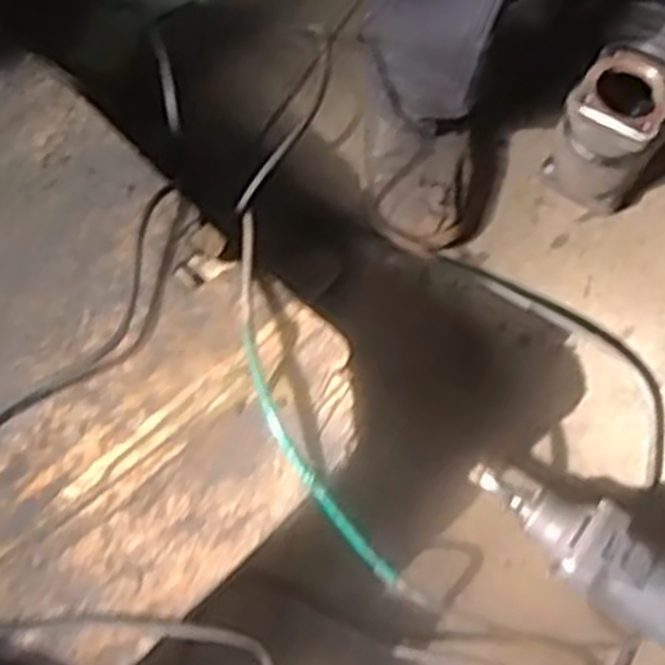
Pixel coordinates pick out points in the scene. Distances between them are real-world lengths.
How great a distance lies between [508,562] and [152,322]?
1.085 feet

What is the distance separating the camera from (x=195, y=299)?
0.685 meters

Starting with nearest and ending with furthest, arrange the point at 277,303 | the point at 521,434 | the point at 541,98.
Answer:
the point at 277,303
the point at 521,434
the point at 541,98

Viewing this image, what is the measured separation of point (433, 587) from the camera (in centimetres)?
74.0

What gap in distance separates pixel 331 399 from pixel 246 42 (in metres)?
0.442

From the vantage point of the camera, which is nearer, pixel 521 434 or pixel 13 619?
pixel 13 619

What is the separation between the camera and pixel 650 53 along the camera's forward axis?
2.653 ft

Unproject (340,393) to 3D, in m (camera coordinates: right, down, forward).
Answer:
(0.004, 0.039, 0.636)

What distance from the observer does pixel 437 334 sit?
0.853 meters

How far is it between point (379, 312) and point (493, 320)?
98mm

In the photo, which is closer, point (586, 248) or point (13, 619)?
point (13, 619)

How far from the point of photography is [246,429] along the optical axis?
2.116 ft

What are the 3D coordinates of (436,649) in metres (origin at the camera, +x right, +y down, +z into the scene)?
(0.075, 0.231, 0.722)

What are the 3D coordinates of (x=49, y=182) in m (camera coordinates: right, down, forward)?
(-0.216, -0.114, 0.726)

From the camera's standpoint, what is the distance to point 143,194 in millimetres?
729

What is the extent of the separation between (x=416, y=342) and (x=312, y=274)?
108 millimetres

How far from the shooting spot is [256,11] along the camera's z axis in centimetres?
94.2

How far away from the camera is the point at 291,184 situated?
0.885 metres

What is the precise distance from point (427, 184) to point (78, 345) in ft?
1.092

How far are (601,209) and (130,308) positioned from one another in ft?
1.460

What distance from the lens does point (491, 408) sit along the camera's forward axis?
0.844 meters

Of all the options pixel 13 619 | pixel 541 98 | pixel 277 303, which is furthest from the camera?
pixel 541 98

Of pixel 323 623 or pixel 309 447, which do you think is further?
pixel 323 623
